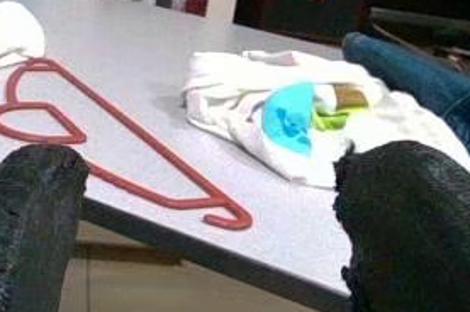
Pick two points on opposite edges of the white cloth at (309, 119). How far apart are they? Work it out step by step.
True size: about 23.6 cm
Opposite edges: (184, 92), (466, 153)
Size in the image = sqrt((466 - 184)^2 + (153 - 92)^2) = 289 px
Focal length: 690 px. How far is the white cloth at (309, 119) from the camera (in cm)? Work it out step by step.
Distance from the camera = focal length * true size / size in the image = 690 * 23.6 / 289 = 56.3 cm
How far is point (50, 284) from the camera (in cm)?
8.4
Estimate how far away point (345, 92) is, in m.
0.59
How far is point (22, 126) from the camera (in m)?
0.53
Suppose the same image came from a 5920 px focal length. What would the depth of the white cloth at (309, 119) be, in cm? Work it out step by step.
Distance from the camera = focal length * true size / size in the image = 5920 * 23.6 / 289 = 483.4 cm
